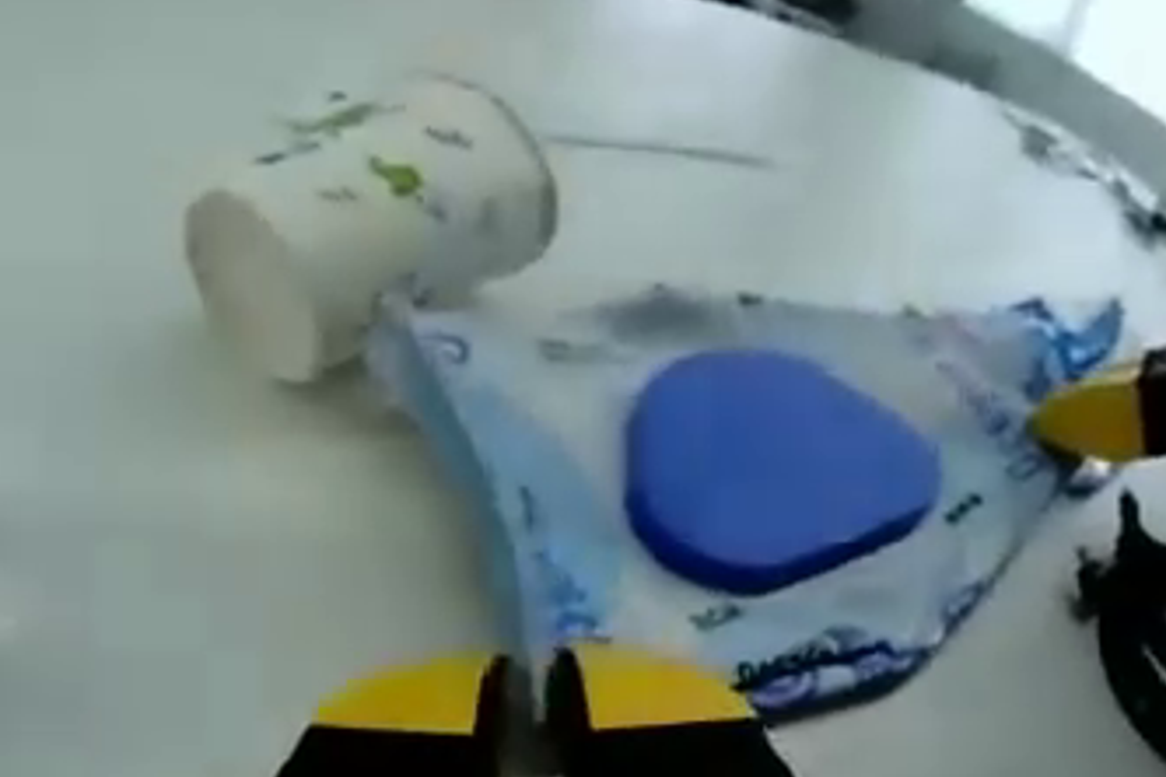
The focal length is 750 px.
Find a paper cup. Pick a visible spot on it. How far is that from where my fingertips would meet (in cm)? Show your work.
Where the fingertips would meet: at (487, 623), depth ≈ 12.4 cm
Paper cup: at (411, 190), depth ≈ 17.3 cm
Ahead = object depth - fingertip depth = 17.3 - 12.4 = 4.9 cm
Right of the fingertips ≈ -1.9 cm
Down from the fingertips ≈ -8.5 cm
Straight-line distance = √(ahead² + right² + down²) = √(4.9² + (-1.9)² + (-8.5)²) = 10.0 cm
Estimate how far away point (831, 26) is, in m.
2.064
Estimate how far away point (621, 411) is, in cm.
19.0
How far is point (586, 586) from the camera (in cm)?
14.3
